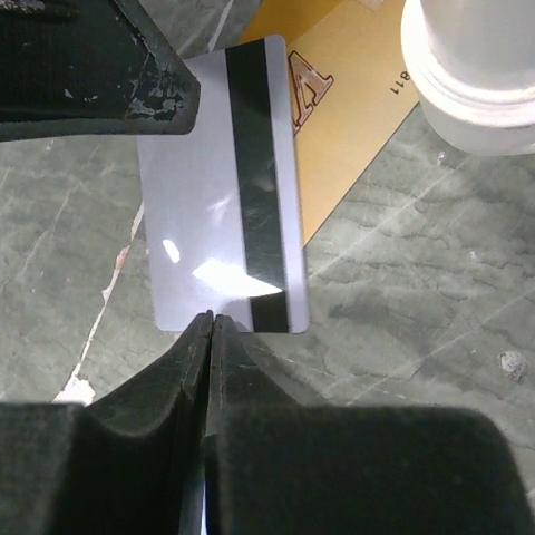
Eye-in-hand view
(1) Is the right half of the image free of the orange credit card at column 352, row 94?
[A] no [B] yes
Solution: [A] no
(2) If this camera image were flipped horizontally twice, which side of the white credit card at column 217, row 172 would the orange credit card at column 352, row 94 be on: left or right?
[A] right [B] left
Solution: [A] right
